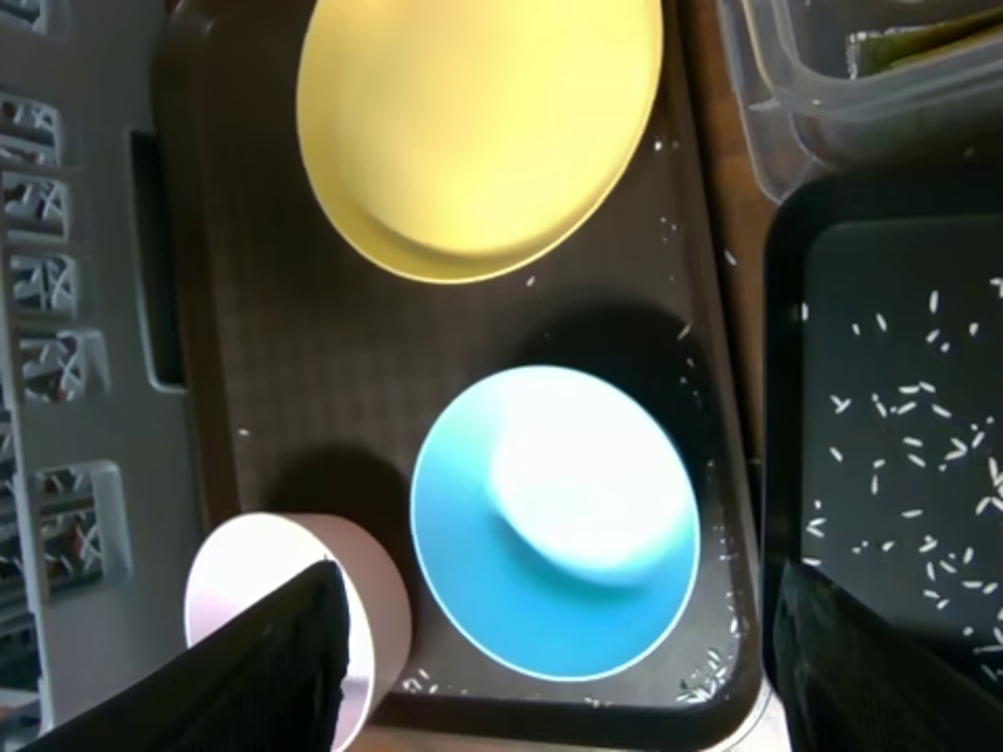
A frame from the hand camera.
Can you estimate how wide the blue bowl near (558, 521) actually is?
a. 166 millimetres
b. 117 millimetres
b.
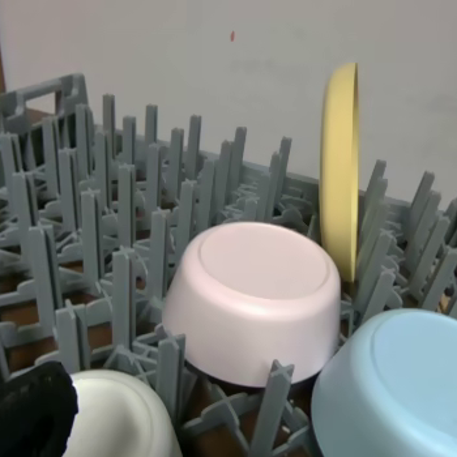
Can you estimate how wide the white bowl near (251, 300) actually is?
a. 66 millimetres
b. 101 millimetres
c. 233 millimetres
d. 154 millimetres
b.
